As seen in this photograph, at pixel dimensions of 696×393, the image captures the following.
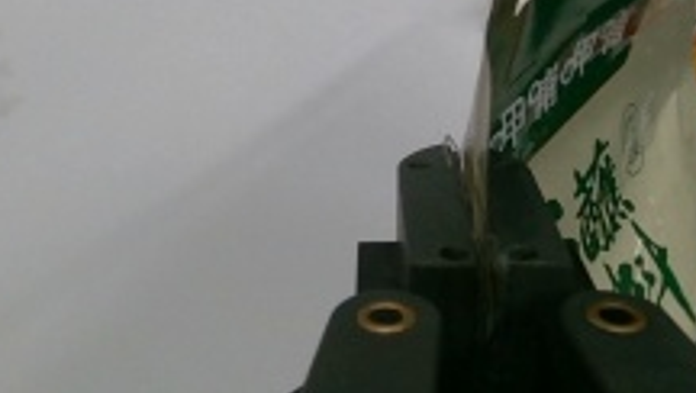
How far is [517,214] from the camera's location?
0.303ft

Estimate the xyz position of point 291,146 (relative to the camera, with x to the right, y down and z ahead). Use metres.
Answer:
(-0.022, -0.020, 0.277)

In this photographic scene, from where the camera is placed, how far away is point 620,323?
0.07 meters

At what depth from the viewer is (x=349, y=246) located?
250mm

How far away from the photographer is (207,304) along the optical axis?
0.24 m

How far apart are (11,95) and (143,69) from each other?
54 millimetres

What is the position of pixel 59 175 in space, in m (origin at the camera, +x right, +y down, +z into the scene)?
(-0.109, -0.008, 0.271)

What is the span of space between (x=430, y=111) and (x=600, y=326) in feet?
0.72

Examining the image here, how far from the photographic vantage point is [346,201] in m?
0.26

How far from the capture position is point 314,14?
32.1 centimetres

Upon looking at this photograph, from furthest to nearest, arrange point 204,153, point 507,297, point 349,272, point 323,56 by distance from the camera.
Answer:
1. point 323,56
2. point 204,153
3. point 349,272
4. point 507,297

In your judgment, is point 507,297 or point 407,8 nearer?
point 507,297

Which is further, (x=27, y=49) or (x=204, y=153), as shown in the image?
(x=27, y=49)

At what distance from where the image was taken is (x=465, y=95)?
290 mm

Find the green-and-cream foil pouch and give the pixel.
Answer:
[613, 149]

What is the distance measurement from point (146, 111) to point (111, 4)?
7.2 centimetres

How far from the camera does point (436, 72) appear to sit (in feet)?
0.98
